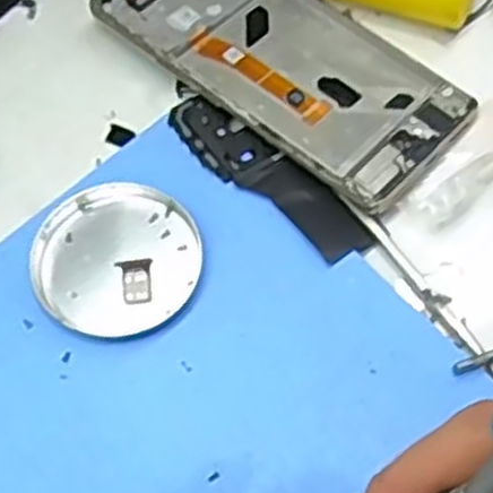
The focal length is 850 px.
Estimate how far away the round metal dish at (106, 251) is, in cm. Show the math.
Edge pixels: (29, 261), (204, 261)
Actual size ≈ 7.0 cm
Size in pixels = 204 - 29 = 175 px
Depth = focal length · actual size / size in pixels = 850 · 7.0 / 175 = 34.0 cm
